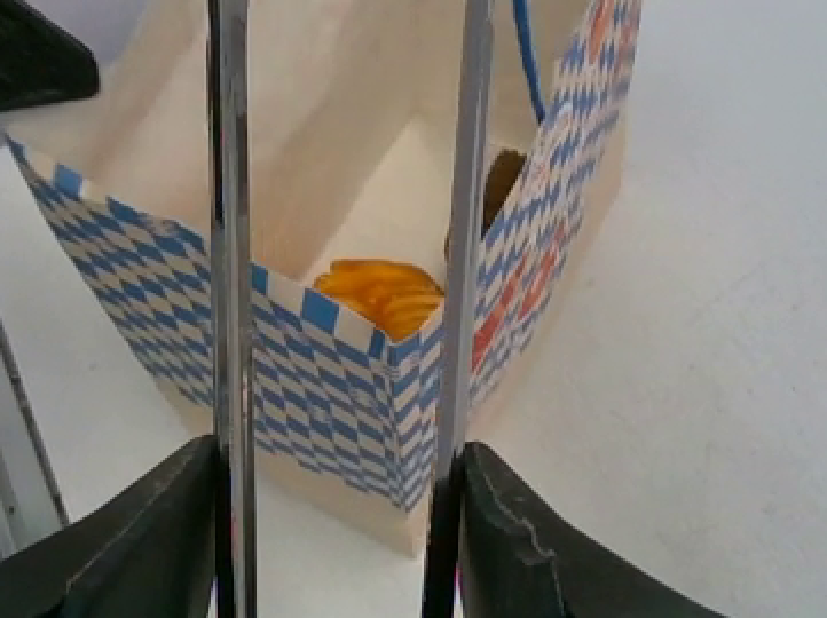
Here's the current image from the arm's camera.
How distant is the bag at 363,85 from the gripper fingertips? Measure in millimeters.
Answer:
about 423 millimeters
